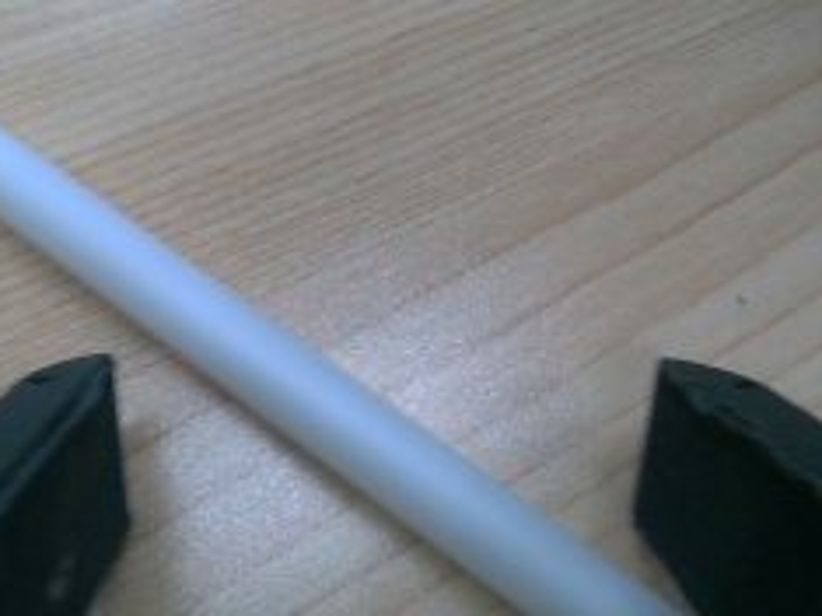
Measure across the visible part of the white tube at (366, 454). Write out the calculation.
Actual size ≈ 1.1 cm
Edge pixels: (350, 478), (397, 413)
Size in the image = √((397 − 350)² + (478 − 413)²) = 80 px
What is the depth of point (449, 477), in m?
0.100
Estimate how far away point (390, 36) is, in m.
0.132
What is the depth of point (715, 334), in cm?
11.5
